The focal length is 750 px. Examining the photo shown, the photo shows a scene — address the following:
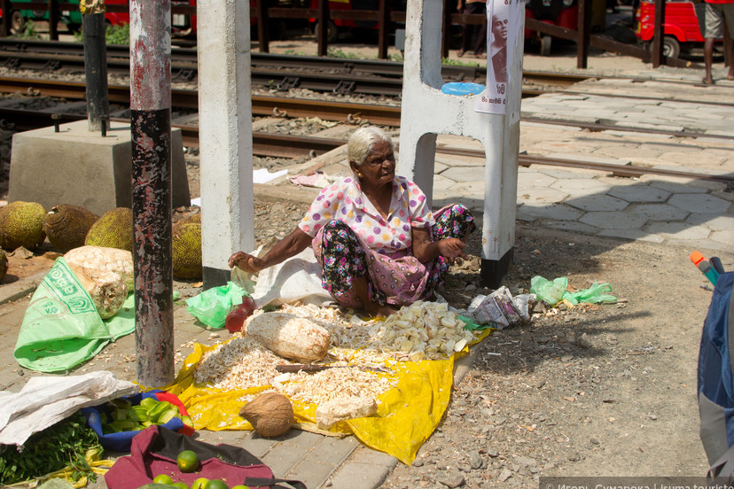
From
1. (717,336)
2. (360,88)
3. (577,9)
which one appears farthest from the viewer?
(577,9)

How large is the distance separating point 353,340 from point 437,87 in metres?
1.84

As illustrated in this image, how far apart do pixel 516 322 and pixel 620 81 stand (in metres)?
9.60

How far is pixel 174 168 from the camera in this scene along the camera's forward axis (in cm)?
648

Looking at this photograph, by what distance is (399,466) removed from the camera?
313 cm

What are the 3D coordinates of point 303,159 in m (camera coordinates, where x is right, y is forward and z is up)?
(-0.70, 8.35, 0.94)

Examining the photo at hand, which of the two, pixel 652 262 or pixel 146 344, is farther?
pixel 652 262

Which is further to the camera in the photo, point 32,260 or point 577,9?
point 577,9

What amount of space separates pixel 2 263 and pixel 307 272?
6.86 feet

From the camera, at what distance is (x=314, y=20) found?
65.3 feet

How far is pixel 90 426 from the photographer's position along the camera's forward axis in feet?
10.3

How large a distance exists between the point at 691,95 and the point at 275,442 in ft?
33.4

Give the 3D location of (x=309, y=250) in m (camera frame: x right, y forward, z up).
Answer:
(-0.35, 4.68, -0.04)

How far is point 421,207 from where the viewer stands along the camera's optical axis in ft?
14.1

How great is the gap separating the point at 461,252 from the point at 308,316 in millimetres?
997

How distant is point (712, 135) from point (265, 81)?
22.6 ft

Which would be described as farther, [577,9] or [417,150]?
[577,9]

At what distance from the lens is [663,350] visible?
4.04 meters

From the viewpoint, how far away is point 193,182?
25.5ft

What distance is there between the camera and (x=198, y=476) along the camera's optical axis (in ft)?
9.59

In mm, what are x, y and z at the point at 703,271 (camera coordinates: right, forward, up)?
(1160, 2596, -93)

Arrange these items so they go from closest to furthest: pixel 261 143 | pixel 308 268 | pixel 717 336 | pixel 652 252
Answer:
pixel 717 336, pixel 308 268, pixel 652 252, pixel 261 143

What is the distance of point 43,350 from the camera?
4038 millimetres
